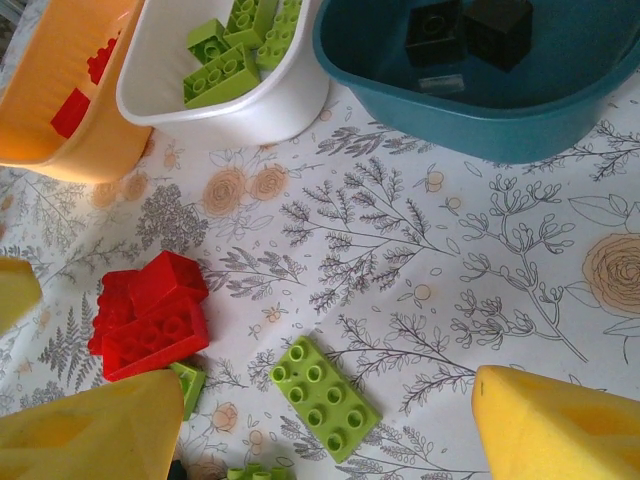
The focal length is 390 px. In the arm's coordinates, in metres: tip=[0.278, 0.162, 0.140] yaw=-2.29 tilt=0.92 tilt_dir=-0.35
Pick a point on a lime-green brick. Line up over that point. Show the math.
Lime-green brick: at (325, 398)
Where the gripper would land: (433, 394)
Error right in the image ≈ -0.054 m
Error up in the image ≈ -0.001 m
Image right, in the arm's axes = (cos(yaw), sin(yaw)) = (cos(-2.29), sin(-2.29)) = (-0.659, -0.752)
Image up, in the arm's axes = (-sin(yaw), cos(yaw)) = (0.752, -0.659)
Move = error right × image right + error up × image up = -0.054 × (-0.659, -0.752) + (-0.001) × (0.752, -0.659) = (0.035, 0.041) m
Target = tip + move = (0.278, 0.162) + (0.035, 0.041) = (0.313, 0.203) m
Length of the move = √(0.035² + 0.041²) = 0.054 m
Already lined up (within 0.02 m)? 0.054 ≥ 0.02, so no
